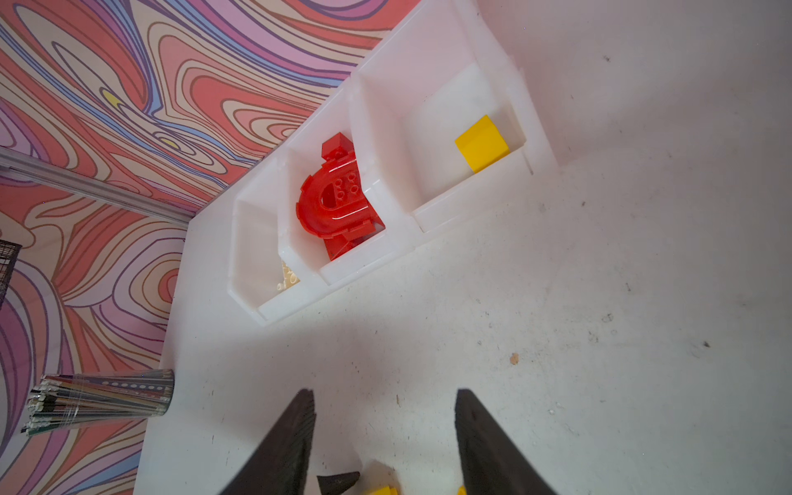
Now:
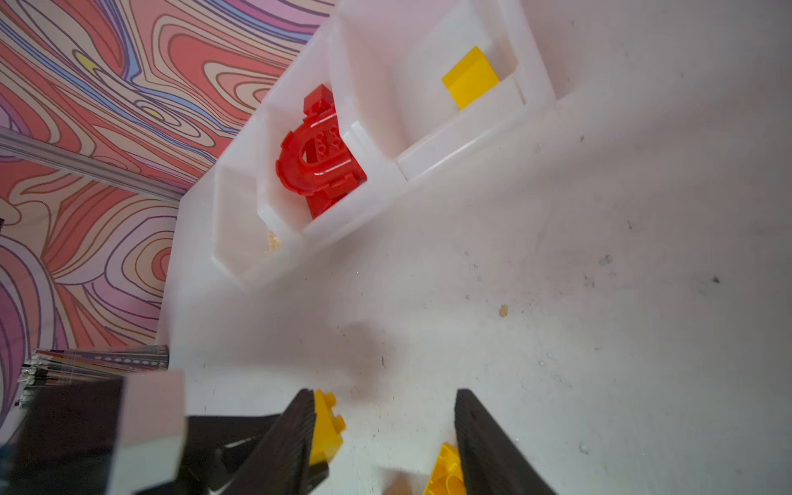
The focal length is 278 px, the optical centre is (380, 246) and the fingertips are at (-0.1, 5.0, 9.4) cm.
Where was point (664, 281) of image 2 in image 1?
[661, 341]
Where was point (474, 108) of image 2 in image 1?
[487, 173]
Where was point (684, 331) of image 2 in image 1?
[680, 390]
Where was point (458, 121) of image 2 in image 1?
[472, 183]
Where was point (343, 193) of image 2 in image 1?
[360, 238]
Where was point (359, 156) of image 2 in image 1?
[378, 209]
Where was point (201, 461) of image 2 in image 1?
out of view
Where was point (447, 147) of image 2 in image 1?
[461, 205]
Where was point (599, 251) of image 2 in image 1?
[601, 309]
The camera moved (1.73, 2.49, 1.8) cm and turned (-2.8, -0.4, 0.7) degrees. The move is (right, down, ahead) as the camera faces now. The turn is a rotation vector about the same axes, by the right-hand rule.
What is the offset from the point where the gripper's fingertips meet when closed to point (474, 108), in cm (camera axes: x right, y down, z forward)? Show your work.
In image 1: (487, 173)
Lens distortion: small
With the camera's turn undone = (487, 173) rotated by (2.8, 0.4, -0.7) degrees = (490, 157)
Parallax in y = 157 − 108 = 49 px
Pixels from centre = 157 − 246 = -89 px
Depth = (focal length × move down − pixels from centre × move ahead) ÷ parallax = (278 × 2.49 − (-89) × 1.8) ÷ 49 = (692.22 − (-160.2)) ÷ 49 = 852.42 ÷ 49 = 17.4 cm
Right of the camera ≈ 6.0 cm
Down from the camera ≈ -8.2 cm
Offset = (right, down, depth) − fingertips = (6.0, -8.2, 17.4) − (-0.1, 5.0, 9.4) = (6.1, -13.2, 8.0) cm
Between the fingers? no
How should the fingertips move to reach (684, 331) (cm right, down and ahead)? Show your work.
In image 1: (680, 390)
Lens distortion: small, but non-square pixels can throw off triangulation
Depth ≈ 13.5 cm
Right of the camera ≈ 14.9 cm
Down from the camera ≈ 3.8 cm
Offset = (right, down, depth) − fingertips = (14.9, 3.8, 13.5) − (-0.1, 5.0, 9.4) = (15.0, -1.2, 4.1) cm
Between the fingers? no
